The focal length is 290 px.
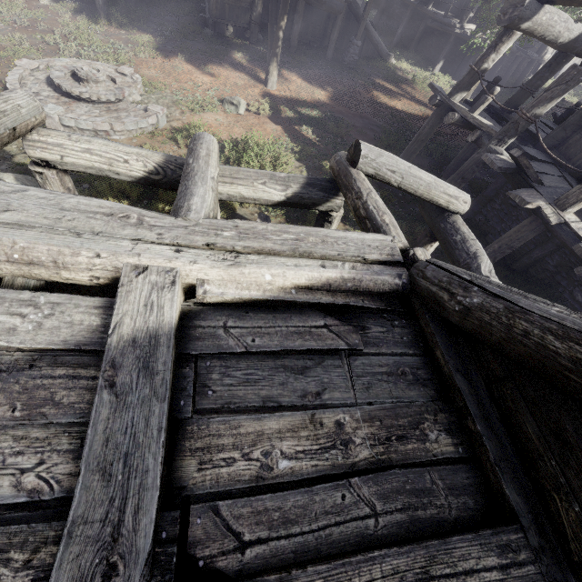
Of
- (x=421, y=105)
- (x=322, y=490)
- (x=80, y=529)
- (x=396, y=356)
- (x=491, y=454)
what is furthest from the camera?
(x=421, y=105)

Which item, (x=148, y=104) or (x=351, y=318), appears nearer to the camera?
(x=351, y=318)

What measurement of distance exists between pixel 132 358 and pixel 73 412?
1.37 feet

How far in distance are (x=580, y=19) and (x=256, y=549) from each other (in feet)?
57.6

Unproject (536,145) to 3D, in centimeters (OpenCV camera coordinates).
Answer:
(698, -414, 826)

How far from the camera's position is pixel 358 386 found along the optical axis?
7.39ft

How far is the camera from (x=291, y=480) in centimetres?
176

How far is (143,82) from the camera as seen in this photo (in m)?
10.7

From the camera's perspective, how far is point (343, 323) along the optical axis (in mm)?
2496

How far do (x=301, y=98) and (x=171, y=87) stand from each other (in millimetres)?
5526

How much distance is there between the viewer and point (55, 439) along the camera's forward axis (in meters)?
1.61

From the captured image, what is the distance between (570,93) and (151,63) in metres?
36.8

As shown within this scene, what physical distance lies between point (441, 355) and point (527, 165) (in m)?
6.29

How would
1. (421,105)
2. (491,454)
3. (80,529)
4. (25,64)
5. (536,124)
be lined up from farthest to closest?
(421,105) → (25,64) → (536,124) → (491,454) → (80,529)

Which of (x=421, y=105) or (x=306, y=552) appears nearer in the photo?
(x=306, y=552)

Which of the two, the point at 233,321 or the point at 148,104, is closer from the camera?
the point at 233,321

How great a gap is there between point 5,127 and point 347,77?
1773cm

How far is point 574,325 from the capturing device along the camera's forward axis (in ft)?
5.20

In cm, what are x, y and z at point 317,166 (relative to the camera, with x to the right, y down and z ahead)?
(93, -432, 1013)

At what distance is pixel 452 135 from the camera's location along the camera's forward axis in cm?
1484

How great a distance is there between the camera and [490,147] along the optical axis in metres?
7.34

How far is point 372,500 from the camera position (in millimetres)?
1746

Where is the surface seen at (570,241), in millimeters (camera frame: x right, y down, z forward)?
(5807, -1029, 6043)
